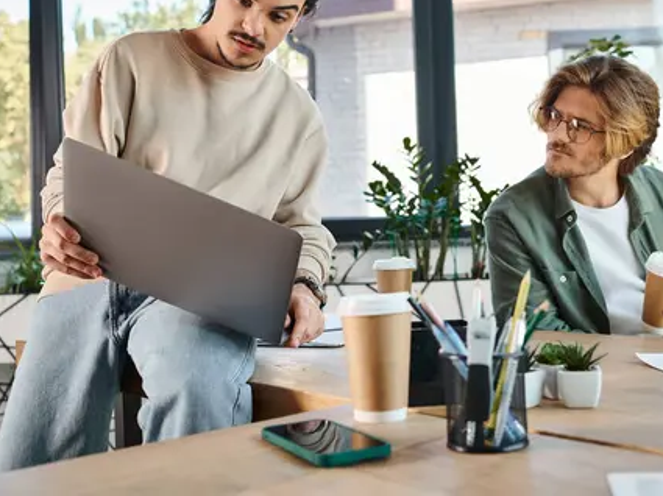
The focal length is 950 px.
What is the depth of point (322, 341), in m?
1.734
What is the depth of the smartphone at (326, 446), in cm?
86.5
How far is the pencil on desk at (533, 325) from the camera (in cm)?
96.4
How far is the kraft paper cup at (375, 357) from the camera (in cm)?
99.9
